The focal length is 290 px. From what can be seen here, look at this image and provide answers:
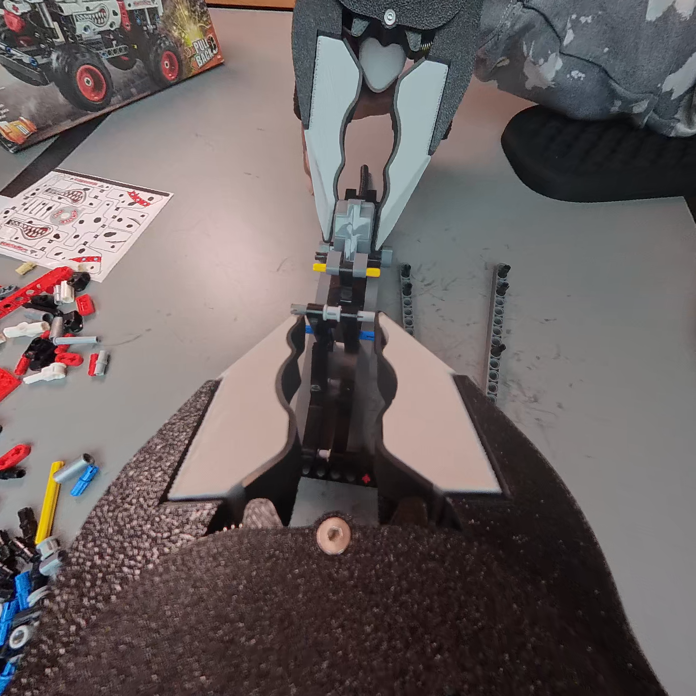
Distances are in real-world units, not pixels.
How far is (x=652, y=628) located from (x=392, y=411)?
171mm

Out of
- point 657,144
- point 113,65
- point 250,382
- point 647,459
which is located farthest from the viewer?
point 113,65

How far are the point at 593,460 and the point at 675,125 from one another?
300 millimetres

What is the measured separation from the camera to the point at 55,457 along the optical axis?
0.556ft

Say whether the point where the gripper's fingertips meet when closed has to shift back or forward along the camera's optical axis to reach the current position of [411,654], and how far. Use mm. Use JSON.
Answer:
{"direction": "back", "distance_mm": 113}

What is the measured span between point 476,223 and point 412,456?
9.31 inches

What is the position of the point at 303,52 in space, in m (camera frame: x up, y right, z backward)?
(0.156, -0.024, -0.154)

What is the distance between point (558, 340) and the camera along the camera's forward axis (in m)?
0.20

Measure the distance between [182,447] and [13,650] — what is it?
0.17m

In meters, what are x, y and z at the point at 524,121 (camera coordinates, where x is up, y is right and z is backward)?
(0.215, 0.167, -0.277)

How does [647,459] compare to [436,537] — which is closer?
[436,537]

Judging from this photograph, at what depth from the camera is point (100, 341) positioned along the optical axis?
203mm

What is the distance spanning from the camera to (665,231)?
9.24 inches

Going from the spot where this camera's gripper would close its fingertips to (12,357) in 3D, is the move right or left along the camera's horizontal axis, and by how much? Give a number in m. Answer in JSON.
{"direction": "left", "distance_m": 0.228}

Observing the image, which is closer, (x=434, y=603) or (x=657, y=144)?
(x=434, y=603)

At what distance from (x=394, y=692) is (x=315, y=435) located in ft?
0.42

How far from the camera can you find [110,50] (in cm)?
30.0

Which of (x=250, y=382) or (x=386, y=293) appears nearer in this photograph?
(x=250, y=382)

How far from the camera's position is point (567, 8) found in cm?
21.0

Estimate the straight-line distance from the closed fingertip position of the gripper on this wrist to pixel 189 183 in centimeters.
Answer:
24.0

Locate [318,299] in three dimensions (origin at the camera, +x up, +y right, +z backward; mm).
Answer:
(30, -18, -180)

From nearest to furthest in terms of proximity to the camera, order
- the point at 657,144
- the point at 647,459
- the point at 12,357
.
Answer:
the point at 647,459, the point at 12,357, the point at 657,144

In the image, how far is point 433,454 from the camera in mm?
71

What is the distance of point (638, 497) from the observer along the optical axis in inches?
6.04

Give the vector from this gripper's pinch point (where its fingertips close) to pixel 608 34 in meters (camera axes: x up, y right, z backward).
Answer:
(0.218, 0.192, -0.063)

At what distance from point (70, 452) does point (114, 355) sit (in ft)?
0.20

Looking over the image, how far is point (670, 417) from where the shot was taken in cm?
17.1
